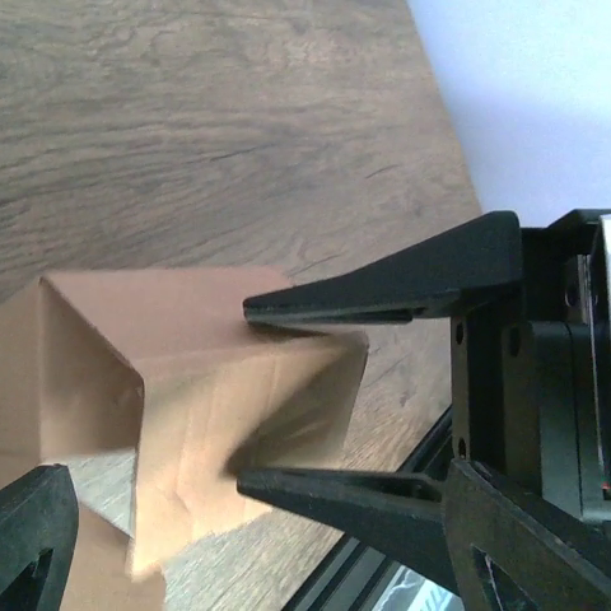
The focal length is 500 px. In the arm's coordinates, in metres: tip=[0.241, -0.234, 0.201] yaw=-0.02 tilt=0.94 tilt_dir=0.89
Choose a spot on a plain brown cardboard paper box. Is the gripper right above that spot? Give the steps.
Plain brown cardboard paper box: pixel (143, 359)
Where the gripper would land: (149, 479)
Offset right in the image ≈ -0.008 m
Offset up in the image ≈ 0.030 m
Image right, in the arm's axes = (cos(yaw), sin(yaw)) = (cos(-0.02), sin(-0.02)) = (1.000, -0.020)
Image up, in the arm's axes = (-sin(yaw), cos(yaw)) = (0.020, 1.000)
Move = offset right * image right + offset up * image up = -0.008 * (1.000, -0.020) + 0.030 * (0.020, 1.000) = (-0.007, 0.030) m
New position = tip + move = (0.241, -0.234) + (-0.007, 0.030) = (0.234, -0.204) m
Length of the move = sqrt((-0.007)^2 + 0.030^2) = 0.031 m
Lined up (within 0.02 m)? 0.031 >= 0.02, so no
